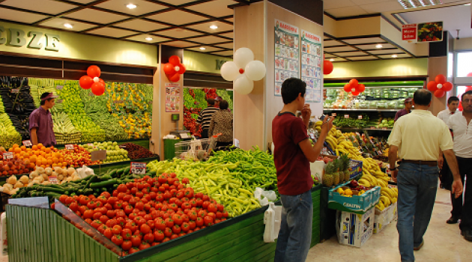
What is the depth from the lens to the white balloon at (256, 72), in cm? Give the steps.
Edge pixels: (244, 70), (266, 70)
Real size across the view ≈ 30.3 cm
Apparent size = 266 - 244 = 22 px
Focal length ≈ 340 px
Depth = focal length × real size / apparent size = 340 × 30.3 / 22 = 468.3 cm
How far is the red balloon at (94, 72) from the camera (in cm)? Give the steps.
Edge pixels: (86, 71), (100, 71)
Real size across the view ≈ 31.5 cm
Apparent size = 100 - 86 = 14 px
Depth = focal length × real size / apparent size = 340 × 31.5 / 14 = 765.0 cm
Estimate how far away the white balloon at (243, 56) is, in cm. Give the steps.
Edge pixels: (236, 64), (251, 50)
Real size across the view ≈ 30.3 cm
Apparent size = √((251 - 236)² + (64 - 50)²) = 21 px
Depth = focal length × real size / apparent size = 340 × 30.3 / 21 = 490.6 cm
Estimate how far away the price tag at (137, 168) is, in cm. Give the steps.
Edge pixels: (130, 168), (146, 168)
Real size across the view ≈ 17.5 cm
Apparent size = 146 - 130 = 16 px
Depth = focal length × real size / apparent size = 340 × 17.5 / 16 = 371.9 cm
